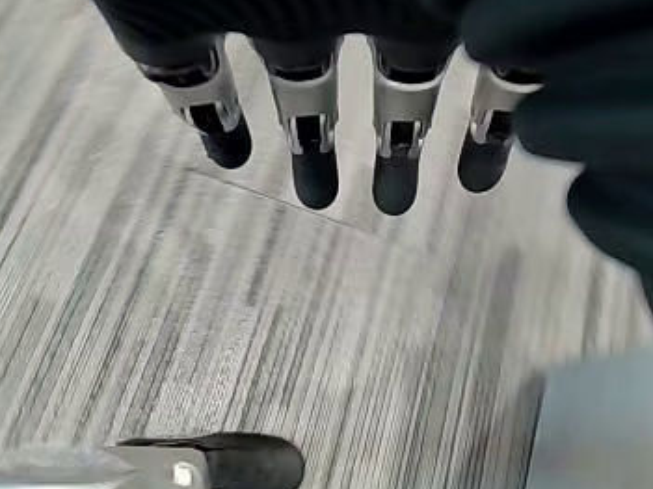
- depth reading for point (296, 134) (metres): 0.171
- line length point (30, 25) to point (283, 294) (metres): 0.381
- point (28, 79) distance from lens (metres): 0.619
- Euclidean point (493, 224)–point (36, 118) (metres): 0.499
- point (296, 134) / point (28, 79) distance (metres): 0.550
- point (613, 64) depth value (metres): 0.059
